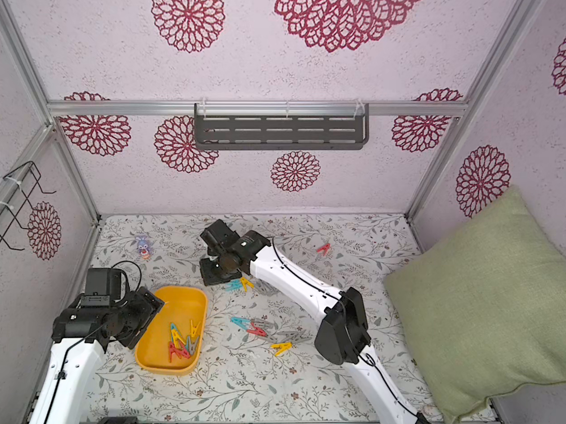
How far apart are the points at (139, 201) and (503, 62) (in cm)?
114.4
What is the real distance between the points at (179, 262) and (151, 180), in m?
0.306
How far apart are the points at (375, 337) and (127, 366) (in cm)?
68.3
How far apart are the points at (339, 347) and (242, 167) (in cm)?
72.7
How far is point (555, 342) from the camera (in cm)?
61.5
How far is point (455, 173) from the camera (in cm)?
105.3
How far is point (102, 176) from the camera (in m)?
1.149
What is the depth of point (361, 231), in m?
1.201
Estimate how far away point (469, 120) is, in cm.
96.4
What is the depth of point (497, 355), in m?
0.689
